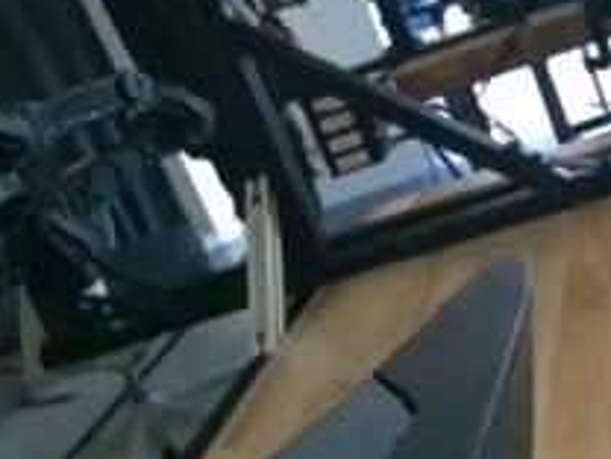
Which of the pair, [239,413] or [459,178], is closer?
[239,413]

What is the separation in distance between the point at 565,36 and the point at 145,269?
100.3cm

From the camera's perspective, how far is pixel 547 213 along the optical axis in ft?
2.52

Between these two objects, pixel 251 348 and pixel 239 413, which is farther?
pixel 251 348

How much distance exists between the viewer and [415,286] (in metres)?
0.75

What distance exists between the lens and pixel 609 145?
2.633 feet

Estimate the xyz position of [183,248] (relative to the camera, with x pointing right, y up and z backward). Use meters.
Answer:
(-0.115, -0.017, -1.019)

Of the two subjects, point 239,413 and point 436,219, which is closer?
point 239,413

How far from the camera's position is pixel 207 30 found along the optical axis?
2.564ft

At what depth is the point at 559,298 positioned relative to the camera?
0.61m

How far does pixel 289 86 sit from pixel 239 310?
217 millimetres

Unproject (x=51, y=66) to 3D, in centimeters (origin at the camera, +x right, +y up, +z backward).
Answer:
(-80.6, 54.1, -336.1)

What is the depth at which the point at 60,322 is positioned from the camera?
953 mm

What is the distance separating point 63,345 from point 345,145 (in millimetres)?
313

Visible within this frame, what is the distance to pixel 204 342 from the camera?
852 mm

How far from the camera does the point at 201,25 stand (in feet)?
2.55

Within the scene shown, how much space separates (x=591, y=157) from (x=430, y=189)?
0.638ft

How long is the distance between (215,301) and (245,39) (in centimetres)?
25.8

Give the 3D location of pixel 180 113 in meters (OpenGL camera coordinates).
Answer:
(-0.099, 0.097, -0.833)

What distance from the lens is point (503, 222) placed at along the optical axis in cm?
78.5

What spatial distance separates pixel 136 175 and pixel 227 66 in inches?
7.23
